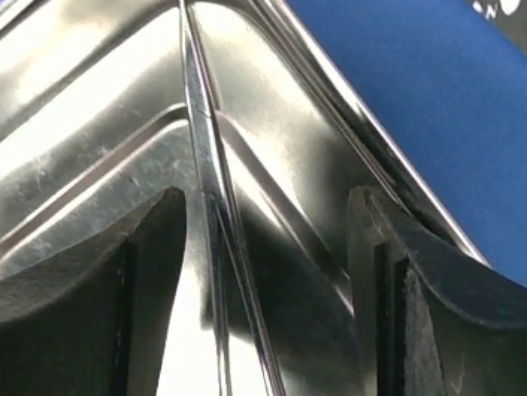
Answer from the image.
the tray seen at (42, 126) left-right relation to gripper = left
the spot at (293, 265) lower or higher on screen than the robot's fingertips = lower
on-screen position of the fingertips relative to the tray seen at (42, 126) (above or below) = below
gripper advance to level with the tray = 32 mm
